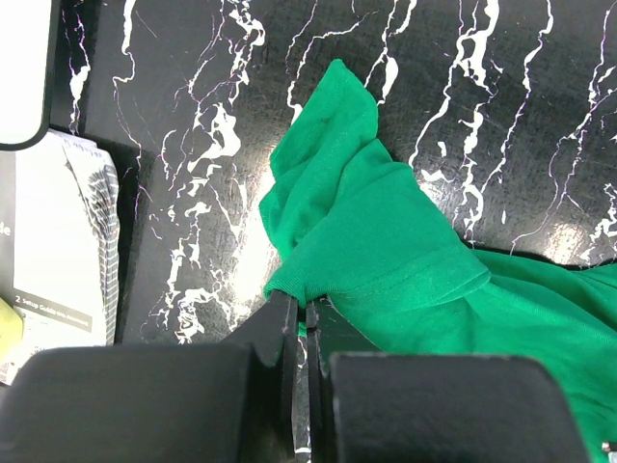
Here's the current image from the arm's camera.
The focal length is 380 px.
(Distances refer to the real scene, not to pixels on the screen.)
Measured point to point, the spot at (177, 184) and the spot at (14, 139) are 11.9 cm apart.
Measured point to point, the spot at (306, 388) and the spot at (283, 141) are 25.2 cm apart.
Measured point to point, the spot at (167, 135) and the spot at (38, 34) are 10.6 cm apart.
